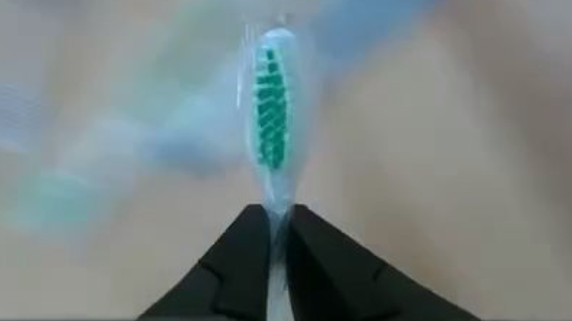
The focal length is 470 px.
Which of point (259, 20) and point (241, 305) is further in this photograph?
point (259, 20)

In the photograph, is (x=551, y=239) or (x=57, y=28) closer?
(x=551, y=239)

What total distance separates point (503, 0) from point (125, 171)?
0.163 meters

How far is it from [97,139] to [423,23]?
0.484ft

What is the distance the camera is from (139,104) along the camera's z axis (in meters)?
0.206

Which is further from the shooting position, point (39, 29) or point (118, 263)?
point (39, 29)

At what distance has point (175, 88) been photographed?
20.2 centimetres

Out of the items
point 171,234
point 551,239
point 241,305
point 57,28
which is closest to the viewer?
point 241,305

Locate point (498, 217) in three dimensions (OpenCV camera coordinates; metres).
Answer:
(0.069, 0.018, 0.163)

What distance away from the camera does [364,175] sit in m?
0.176

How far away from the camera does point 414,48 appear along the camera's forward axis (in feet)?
0.581

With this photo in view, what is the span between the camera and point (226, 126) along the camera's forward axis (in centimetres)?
19.2

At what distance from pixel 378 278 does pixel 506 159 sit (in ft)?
0.362

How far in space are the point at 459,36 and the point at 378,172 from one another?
56mm

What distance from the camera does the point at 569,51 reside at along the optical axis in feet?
0.536

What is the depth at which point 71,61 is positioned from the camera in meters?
0.221

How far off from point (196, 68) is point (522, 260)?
0.461 ft

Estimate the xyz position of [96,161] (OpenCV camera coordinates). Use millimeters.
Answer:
(-88, 0, 208)

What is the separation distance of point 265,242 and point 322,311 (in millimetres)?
16

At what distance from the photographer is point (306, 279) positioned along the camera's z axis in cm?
8.6

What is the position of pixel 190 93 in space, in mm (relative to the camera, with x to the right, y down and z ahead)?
(-42, -29, 200)

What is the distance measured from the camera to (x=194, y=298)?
0.208 ft

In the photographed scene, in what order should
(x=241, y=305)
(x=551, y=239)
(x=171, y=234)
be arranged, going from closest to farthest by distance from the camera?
(x=241, y=305) → (x=551, y=239) → (x=171, y=234)
